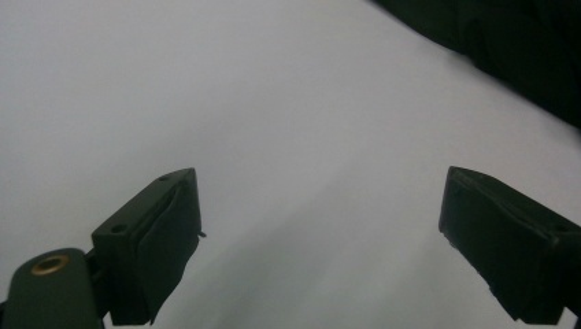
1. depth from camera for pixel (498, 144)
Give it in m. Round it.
around 0.19 metres
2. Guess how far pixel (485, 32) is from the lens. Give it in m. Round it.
around 0.23 metres
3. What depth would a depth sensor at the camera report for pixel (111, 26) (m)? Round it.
around 0.21 metres
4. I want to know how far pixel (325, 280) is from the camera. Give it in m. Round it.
around 0.13 metres
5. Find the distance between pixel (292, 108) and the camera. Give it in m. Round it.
around 0.19 metres
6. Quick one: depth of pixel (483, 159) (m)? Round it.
around 0.18 metres
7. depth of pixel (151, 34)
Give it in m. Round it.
around 0.21 metres
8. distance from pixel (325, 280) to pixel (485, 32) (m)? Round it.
around 0.23 metres
